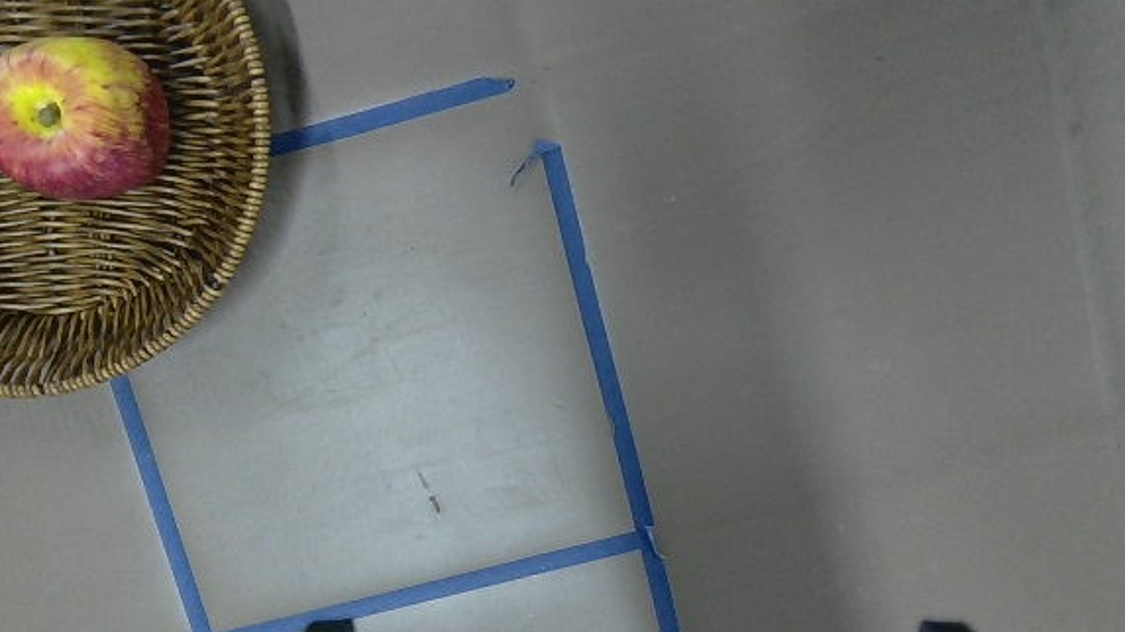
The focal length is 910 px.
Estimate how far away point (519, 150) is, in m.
0.43
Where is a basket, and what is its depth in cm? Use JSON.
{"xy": [40, 297], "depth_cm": 43.9}
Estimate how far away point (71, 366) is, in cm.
42.2
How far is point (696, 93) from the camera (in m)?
0.43
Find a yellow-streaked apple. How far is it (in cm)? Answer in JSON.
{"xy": [71, 106], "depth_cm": 36.8}
